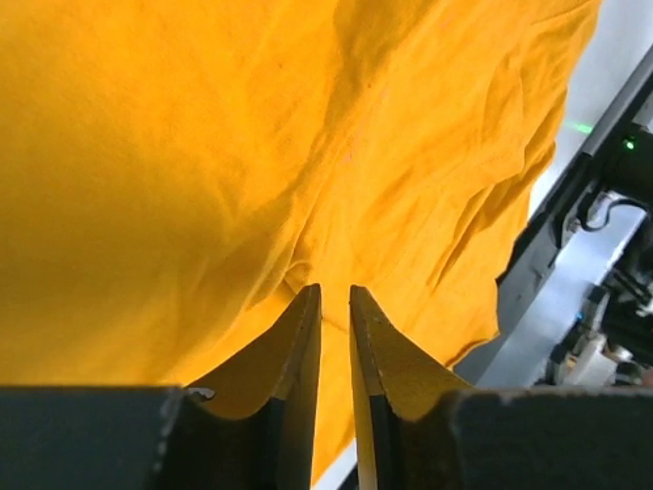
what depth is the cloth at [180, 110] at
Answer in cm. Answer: 11.9cm
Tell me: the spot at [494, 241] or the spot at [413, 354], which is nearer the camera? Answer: The spot at [413, 354]
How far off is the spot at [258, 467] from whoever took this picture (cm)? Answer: 5.3cm
